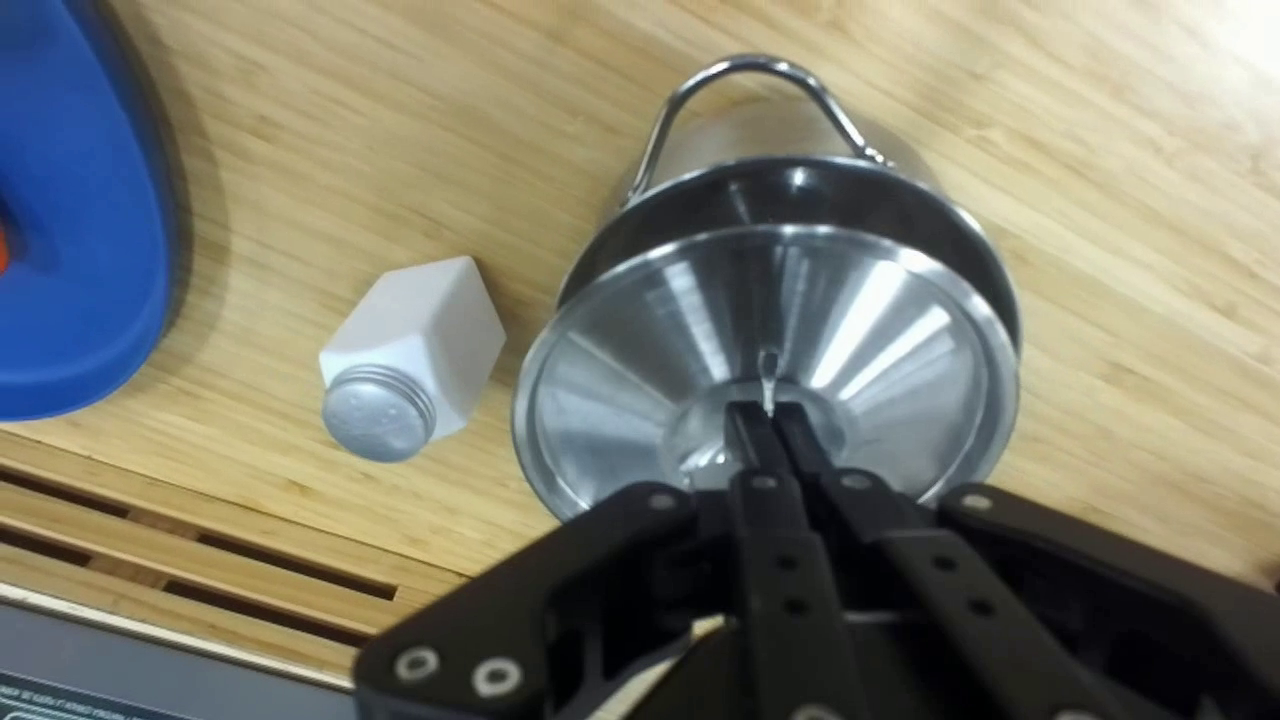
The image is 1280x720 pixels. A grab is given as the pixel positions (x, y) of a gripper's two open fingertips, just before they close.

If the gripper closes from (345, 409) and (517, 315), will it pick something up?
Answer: Yes

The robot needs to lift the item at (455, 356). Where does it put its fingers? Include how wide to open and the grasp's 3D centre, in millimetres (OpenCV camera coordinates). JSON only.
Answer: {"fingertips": [[308, 306], [509, 413]], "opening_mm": 69, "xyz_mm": [-72, -1, 230]}

